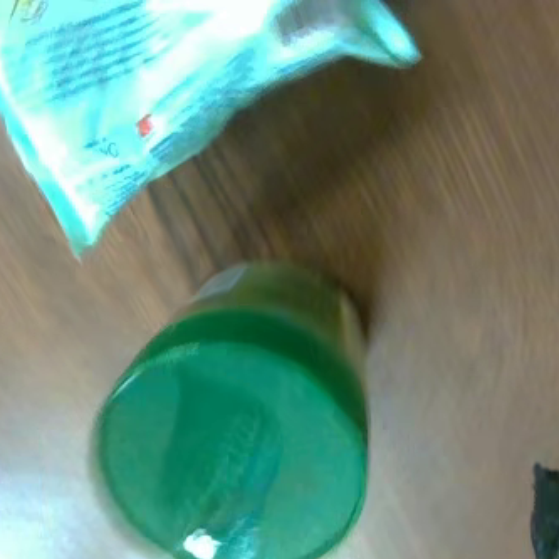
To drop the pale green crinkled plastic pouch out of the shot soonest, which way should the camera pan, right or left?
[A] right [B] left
A
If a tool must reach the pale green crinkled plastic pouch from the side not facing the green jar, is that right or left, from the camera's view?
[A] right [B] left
B
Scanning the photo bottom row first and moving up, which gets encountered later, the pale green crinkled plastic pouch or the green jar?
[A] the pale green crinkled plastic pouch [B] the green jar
A
